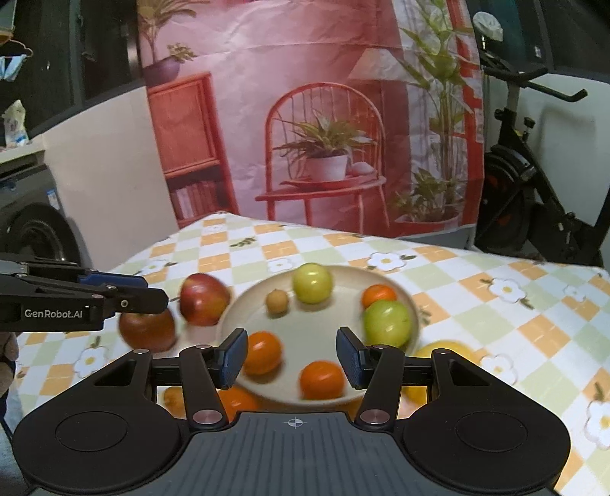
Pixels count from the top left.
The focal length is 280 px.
### is the spot at pixel (229, 64) more distant from the lens than the spot at pixel (418, 88)
No

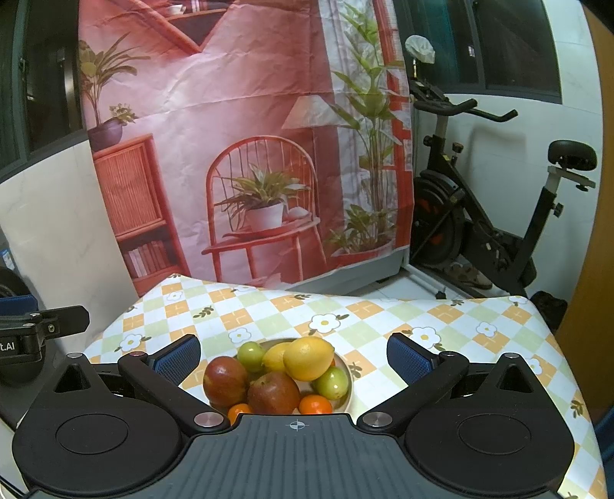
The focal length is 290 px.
### is the spot at pixel (384, 278) more distant from the lens than the spot at pixel (230, 311)
Yes

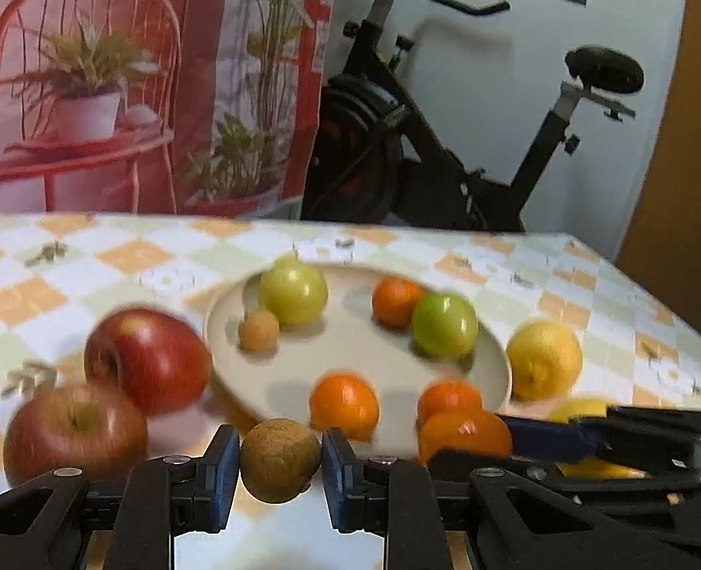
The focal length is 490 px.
### is the spot at pixel (639, 312) more distant from the lens than the spot at pixel (142, 455)
Yes

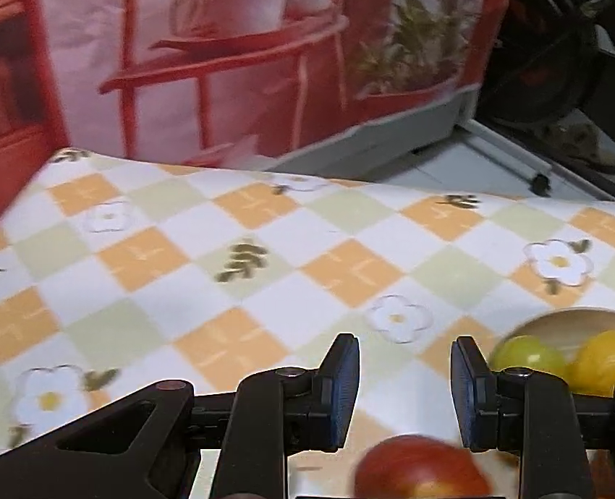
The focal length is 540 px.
### is the spot at pixel (360, 1) more distant from the lens than the spot at pixel (207, 384)
Yes

